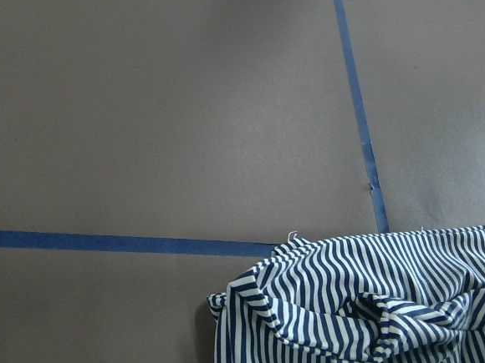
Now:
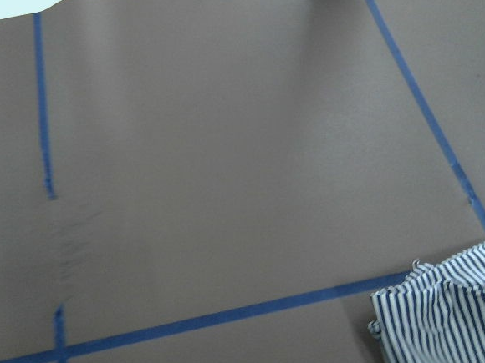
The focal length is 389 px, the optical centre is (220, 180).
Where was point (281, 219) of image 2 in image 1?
[143, 140]
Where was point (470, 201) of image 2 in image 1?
[371, 188]
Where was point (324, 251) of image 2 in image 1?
[183, 193]
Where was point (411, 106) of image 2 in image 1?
[339, 70]
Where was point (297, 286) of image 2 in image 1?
[132, 226]
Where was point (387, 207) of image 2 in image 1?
[278, 166]
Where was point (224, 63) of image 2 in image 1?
out of view
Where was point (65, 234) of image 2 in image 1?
out of view
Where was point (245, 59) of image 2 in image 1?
out of view
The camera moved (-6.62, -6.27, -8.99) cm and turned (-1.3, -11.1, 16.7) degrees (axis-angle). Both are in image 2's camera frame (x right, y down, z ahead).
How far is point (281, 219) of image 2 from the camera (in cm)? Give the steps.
Same point in image 1: (143, 140)
Lens distortion: small
Corrected for the turn = (143, 140) rotated by (1.3, 11.1, -16.7) degrees = (209, 145)
Parallax in y = 145 - 219 = -74 px
Pixels from centre = 145 - 180 = -35 px
Depth = (focal length * move down - pixels from centre * move ahead) / parallax = (389 * (-6.27) - (-35) * (-8.99)) / (-74) = (-2439.03 - 314.65) / (-74) = -2753.68 / (-74) = 37.2 cm
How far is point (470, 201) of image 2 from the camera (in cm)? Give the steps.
Same point in image 1: (371, 188)
Lens distortion: small
Corrected for the turn = (371, 188) rotated by (1.3, 11.1, -16.7) degrees = (459, 120)
Parallax in y = 120 - 201 = -81 px
Pixels from centre = 120 - 180 = -60 px
Depth = (focal length * move down - pixels from centre * move ahead) / parallax = (389 * (-6.27) - (-60) * (-8.99)) / (-81) = (-2439.03 - 539.4) / (-81) = -2978.43 / (-81) = 36.8 cm
